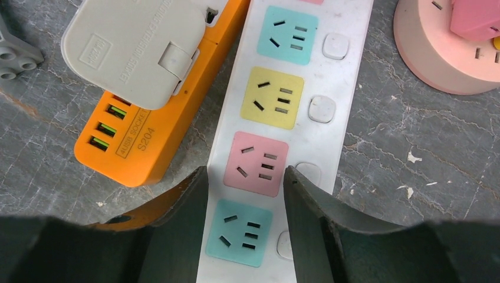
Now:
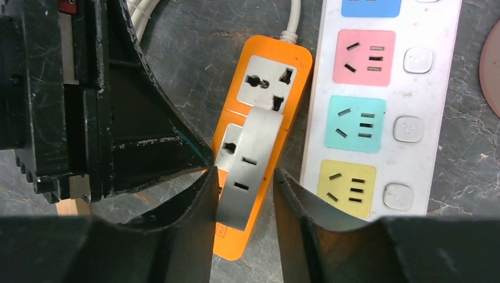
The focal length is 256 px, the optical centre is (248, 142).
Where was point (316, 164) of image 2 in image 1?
[247, 70]
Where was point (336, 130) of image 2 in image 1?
[270, 39]
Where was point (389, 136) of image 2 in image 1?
[319, 50]
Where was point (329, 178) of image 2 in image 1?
[258, 86]
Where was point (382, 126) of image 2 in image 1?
[313, 40]
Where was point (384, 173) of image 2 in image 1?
[311, 85]
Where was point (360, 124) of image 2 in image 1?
[293, 36]
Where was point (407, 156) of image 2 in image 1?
[333, 71]
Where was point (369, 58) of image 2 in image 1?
out of view
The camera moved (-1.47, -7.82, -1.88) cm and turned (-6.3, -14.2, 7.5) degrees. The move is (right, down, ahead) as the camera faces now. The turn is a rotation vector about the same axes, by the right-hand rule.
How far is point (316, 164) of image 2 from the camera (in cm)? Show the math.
In image 1: (247, 70)
Lens distortion: small
Corrected for the turn = (247, 70) rotated by (6.3, 14.2, -7.5) degrees = (301, 33)
Shift in y = 33 − 164 = -131 px
Pixels from centre = 33 − 142 = -109 px
Depth = (focal length × move down − pixels from centre × move ahead) / shift = (256 × (-7.82) − (-109) × (-1.88)) / (-131) = (-2001.92 − 204.92) / (-131) = -2206.84 / (-131) = 16.8 cm
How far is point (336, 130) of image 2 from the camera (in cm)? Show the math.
In image 1: (270, 39)
Lens distortion: small
Corrected for the turn = (270, 39) rotated by (6.3, 14.2, -7.5) degrees = (322, -8)
Shift in y = -8 − 130 = -138 px
Pixels from centre = -8 − 142 = -150 px
Depth = (focal length × move down − pixels from centre × move ahead) / shift = (256 × (-7.82) − (-150) × (-1.88)) / (-138) = (-2001.92 − 282) / (-138) = -2283.92 / (-138) = 16.6 cm
